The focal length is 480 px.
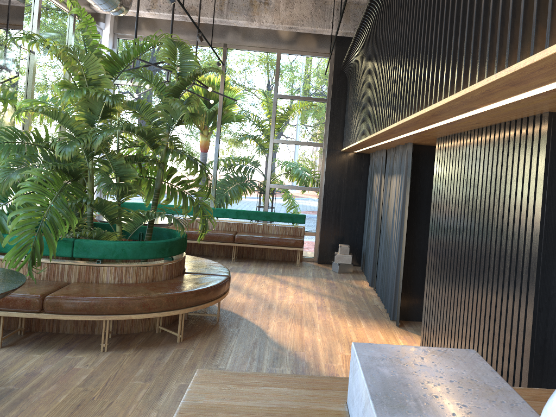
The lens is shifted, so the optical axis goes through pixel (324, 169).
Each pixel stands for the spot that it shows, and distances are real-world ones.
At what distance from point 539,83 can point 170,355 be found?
139 inches

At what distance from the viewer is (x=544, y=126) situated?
2.54 metres

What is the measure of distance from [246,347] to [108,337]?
1230 millimetres

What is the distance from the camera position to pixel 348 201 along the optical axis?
339 inches

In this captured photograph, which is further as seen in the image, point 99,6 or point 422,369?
point 99,6

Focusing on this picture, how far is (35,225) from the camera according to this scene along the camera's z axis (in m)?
4.06

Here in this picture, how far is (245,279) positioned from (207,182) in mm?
2266

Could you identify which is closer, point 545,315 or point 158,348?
point 545,315

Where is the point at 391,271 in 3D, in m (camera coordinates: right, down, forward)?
(0.81, 1.21, 5.76)

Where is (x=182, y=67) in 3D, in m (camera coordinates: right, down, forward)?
(-1.52, -1.10, 5.17)

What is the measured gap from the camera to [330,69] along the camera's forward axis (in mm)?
8755

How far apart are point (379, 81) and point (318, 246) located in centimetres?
430

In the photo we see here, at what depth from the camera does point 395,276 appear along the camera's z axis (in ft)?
18.0

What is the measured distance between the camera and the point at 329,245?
8.58 metres

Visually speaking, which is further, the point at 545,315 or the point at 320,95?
the point at 320,95

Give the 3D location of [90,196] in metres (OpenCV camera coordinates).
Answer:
(-2.43, 0.27, 5.02)

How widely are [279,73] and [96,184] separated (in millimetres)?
4969

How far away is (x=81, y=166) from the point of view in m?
5.04

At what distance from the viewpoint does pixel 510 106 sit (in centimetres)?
245

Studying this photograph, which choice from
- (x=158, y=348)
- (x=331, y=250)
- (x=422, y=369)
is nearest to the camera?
(x=422, y=369)

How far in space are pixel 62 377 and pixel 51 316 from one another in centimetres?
57

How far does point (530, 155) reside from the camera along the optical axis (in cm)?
267

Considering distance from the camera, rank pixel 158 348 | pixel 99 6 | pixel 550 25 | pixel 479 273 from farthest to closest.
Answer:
pixel 99 6 > pixel 158 348 > pixel 479 273 > pixel 550 25
